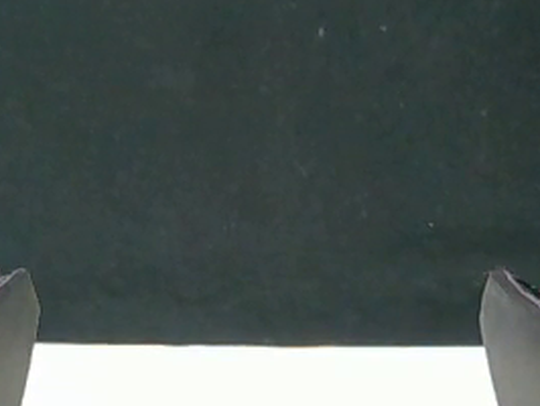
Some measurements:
<question>Ranking the black shirt @ x=230, y=1 and the spot at pixel x=500, y=293 by distance from the camera, which comes out farther?</question>
<answer>The black shirt @ x=230, y=1.</answer>
<question>Identify the one closer to the camera: the spot at pixel x=147, y=98 or the spot at pixel x=496, y=84.</question>
<answer>The spot at pixel x=496, y=84.</answer>
<question>What's the camera's distance to the spot at pixel x=9, y=368, in cm? Roughly is fine. Spell it out.</question>
<answer>Fourteen centimetres.</answer>
